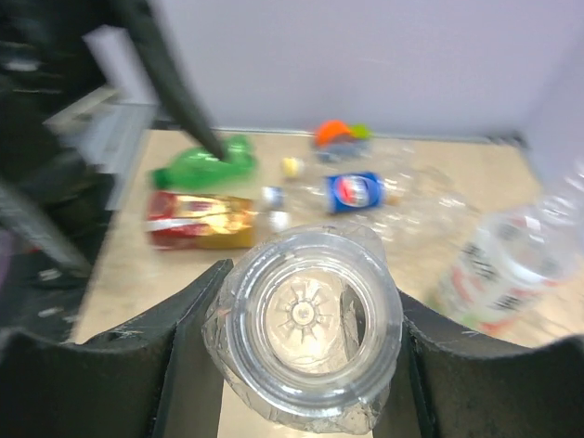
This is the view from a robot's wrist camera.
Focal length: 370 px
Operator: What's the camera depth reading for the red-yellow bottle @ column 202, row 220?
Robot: 477 mm
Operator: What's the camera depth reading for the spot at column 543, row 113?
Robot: 684 mm
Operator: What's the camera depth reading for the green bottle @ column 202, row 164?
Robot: 553 mm
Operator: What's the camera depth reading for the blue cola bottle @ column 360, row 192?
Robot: 528 mm
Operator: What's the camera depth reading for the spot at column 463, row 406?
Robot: 55 mm
